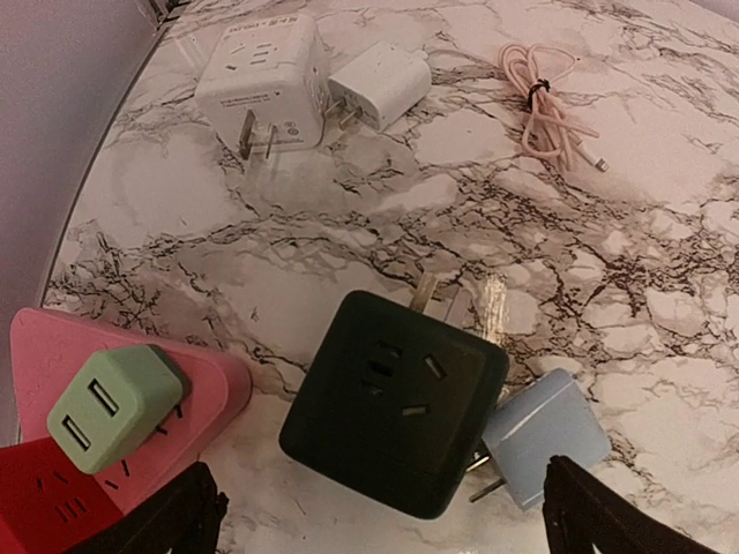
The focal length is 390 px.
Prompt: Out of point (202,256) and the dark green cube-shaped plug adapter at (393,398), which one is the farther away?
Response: Point (202,256) is the more distant one.

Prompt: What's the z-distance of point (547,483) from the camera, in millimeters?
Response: Estimated at 90 millimeters.

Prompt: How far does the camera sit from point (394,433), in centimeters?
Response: Approximately 10.6 centimeters.

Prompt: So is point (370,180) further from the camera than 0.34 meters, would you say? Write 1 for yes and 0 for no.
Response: 0

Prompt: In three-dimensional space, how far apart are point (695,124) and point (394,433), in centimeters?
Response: Looks like 27.6 centimeters.

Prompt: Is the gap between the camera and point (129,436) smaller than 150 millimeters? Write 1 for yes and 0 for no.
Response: 1

